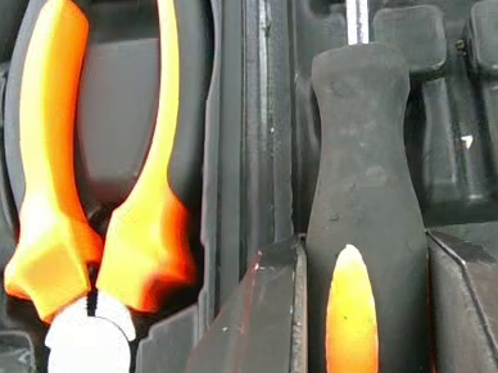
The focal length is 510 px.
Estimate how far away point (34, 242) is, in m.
0.111
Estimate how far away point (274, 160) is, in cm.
11.1
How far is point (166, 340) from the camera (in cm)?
10.6
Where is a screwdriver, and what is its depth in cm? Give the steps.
Pixel: (370, 354)
Opposite edges: (311, 216), (420, 212)
Apparent size = √((420 − 311)² + (216 − 212)²) = 109 px
True size ≈ 1.8 cm
Distance = focal length × true size / apparent size = 510 × 1.8 / 109 = 8.4 cm
